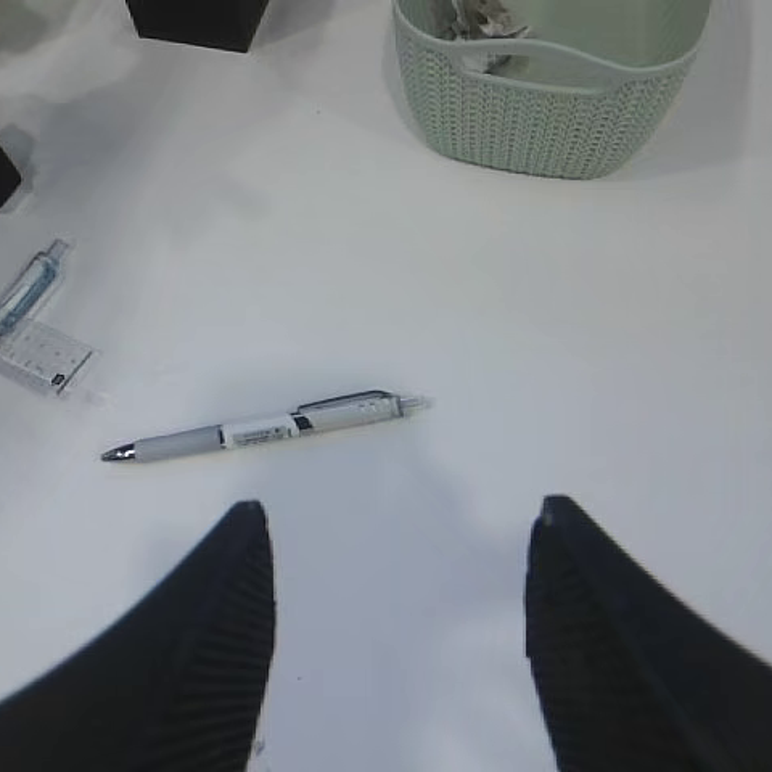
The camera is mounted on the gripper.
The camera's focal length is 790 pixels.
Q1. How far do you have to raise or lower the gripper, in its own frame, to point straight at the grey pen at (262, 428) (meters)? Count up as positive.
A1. -0.109

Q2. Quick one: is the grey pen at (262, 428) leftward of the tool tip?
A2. Yes.

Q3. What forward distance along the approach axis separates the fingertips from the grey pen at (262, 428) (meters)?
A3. 0.220

